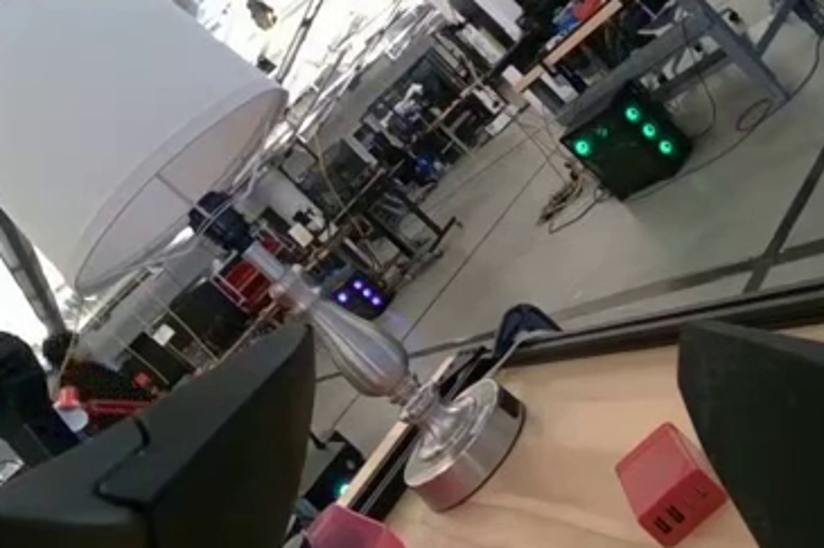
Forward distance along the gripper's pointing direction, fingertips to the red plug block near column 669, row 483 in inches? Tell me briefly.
Close to 8.8 inches.
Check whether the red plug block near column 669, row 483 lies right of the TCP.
Yes.
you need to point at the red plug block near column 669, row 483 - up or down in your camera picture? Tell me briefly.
That's a move down.
